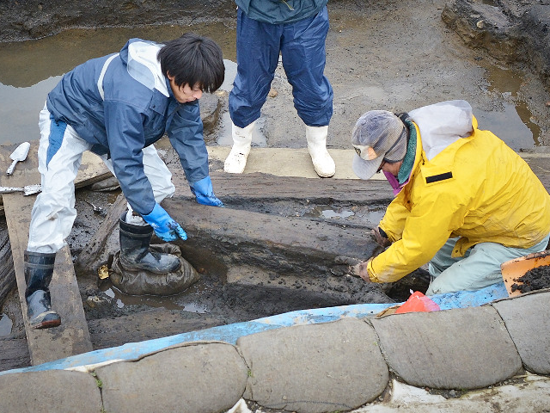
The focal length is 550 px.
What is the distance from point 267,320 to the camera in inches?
104

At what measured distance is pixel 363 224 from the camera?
3.50 m

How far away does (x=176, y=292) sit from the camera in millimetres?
3446

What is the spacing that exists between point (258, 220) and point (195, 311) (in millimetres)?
680

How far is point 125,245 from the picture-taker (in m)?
3.29

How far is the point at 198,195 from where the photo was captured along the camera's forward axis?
3507 mm

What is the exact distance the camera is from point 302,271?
329 centimetres

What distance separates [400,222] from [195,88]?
136cm

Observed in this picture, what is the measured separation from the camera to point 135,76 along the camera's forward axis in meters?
2.65

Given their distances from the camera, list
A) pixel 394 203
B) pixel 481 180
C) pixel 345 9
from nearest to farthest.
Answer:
pixel 481 180 < pixel 394 203 < pixel 345 9

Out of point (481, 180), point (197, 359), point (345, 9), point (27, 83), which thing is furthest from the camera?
point (345, 9)

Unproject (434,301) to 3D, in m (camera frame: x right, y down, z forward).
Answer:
(0.80, 0.48, 2.79)

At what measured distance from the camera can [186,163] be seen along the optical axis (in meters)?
3.33

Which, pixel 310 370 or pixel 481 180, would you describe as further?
pixel 481 180

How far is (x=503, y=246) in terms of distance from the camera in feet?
9.46

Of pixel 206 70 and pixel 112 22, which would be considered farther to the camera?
pixel 112 22

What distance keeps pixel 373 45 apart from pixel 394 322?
491 cm

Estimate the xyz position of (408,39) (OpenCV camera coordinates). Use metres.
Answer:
(1.60, -2.00, 6.62)

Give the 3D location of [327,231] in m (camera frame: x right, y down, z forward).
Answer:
(0.32, 0.15, 3.32)

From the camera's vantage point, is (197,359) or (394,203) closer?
(197,359)

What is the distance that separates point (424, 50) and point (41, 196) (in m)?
5.00

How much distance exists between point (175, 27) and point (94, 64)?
428cm

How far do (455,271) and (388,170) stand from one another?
72 cm
